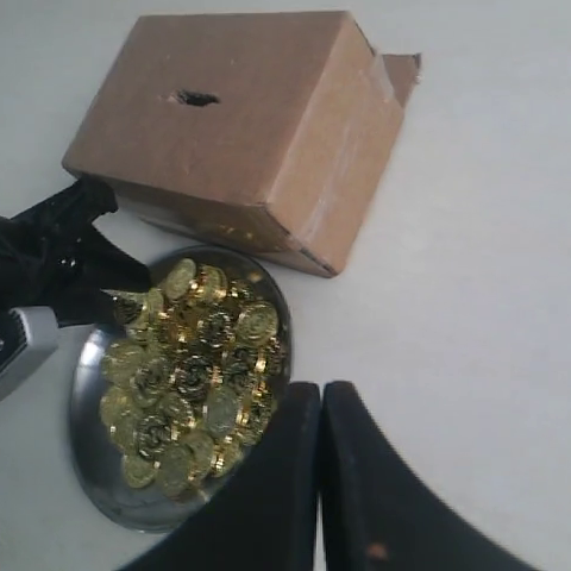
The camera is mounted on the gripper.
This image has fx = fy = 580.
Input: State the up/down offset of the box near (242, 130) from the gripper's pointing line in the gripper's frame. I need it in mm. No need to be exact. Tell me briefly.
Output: 23 millimeters up relative to the gripper axis.
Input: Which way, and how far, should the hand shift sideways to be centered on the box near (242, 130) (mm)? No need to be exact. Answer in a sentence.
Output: It's 43 millimeters to the left.
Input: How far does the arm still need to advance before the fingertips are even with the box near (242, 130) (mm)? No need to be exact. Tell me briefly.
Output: Estimated 264 millimeters.
